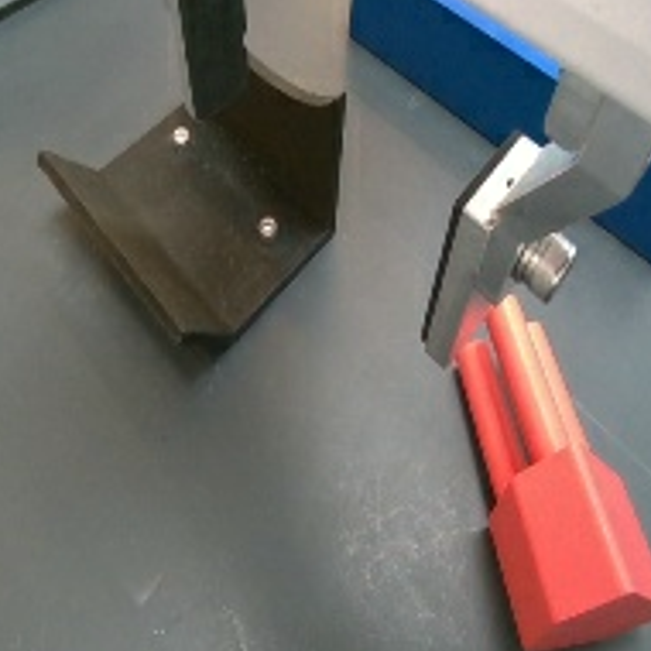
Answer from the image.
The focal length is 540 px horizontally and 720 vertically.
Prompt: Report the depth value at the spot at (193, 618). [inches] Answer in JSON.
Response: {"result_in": 8.6}

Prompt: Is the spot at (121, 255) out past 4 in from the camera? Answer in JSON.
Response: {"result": true}

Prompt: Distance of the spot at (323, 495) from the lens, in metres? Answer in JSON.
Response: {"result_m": 0.243}

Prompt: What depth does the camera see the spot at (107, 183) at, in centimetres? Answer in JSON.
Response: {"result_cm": 29.9}

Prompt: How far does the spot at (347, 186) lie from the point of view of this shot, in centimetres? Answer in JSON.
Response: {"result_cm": 31.9}

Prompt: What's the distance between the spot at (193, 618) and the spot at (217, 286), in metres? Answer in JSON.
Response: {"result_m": 0.120}

